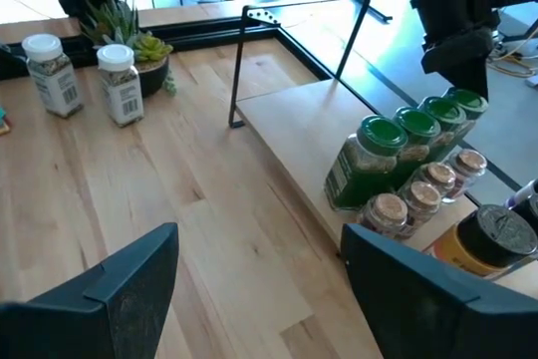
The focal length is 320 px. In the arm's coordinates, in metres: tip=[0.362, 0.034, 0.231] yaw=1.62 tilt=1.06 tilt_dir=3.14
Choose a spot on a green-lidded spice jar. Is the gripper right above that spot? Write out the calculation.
Green-lidded spice jar: at (366, 163)
Spot straight below the gripper: below the picture
Offset right in the picture ≈ 0.133 m
Offset up in the picture ≈ 0.159 m
Picture right, in the arm's axes = (cos(yaw), sin(yaw)) = (cos(1.62), sin(1.62)) = (-0.049, 0.999)
Picture up, in the arm's axes = (-sin(yaw), cos(yaw)) = (-0.999, -0.049)
Move = offset right × picture right + offset up × picture up = 0.133 × (-0.049, 0.999) + 0.159 × (-0.999, -0.049) = (-0.165, 0.125) m
New position = tip + move = (0.362, 0.034) + (-0.165, 0.125) = (0.197, 0.159) m
Length of the move = √((-0.165)² + 0.125²) = 0.207 m
Lined up (within 0.02 m)? 0.207 ≥ 0.02, so no
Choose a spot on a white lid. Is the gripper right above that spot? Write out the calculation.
White lid: at (42, 44)
Spot straight below the gripper: below the picture
Offset right in the picture ≈ -0.240 m
Offset up in the picture ≈ 0.334 m
Picture right, in the arm's axes = (cos(yaw), sin(yaw)) = (cos(1.62), sin(1.62)) = (-0.049, 0.999)
Picture up, in the arm's axes = (-sin(yaw), cos(yaw)) = (-0.999, -0.049)
Move = offset right × picture right + offset up × picture up = -0.240 × (-0.049, 0.999) + 0.334 × (-0.999, -0.049) = (-0.322, -0.256) m
New position = tip + move = (0.362, 0.034) + (-0.322, -0.256) = (0.040, -0.222) m
Length of the move = √((-0.322)² + (-0.256)²) = 0.411 m
Lined up (within 0.02 m)? 0.411 ≥ 0.02, so no
